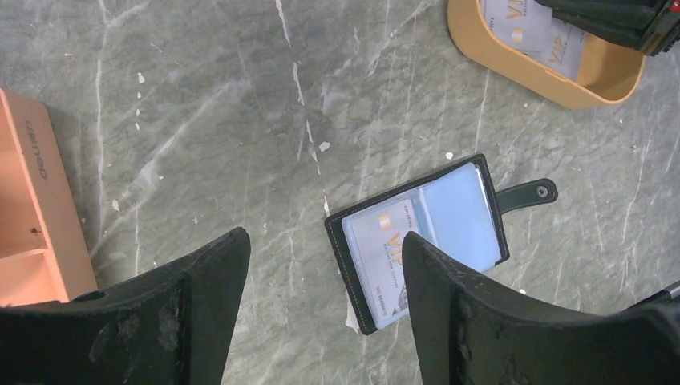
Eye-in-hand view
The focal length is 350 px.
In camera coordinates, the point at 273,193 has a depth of 9.9 in.
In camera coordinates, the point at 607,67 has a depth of 12.8 in.
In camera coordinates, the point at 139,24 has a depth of 8.5 in.
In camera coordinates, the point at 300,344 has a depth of 10.5 in.
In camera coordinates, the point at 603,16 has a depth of 10.0 in.
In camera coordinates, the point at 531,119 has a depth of 12.9 in.
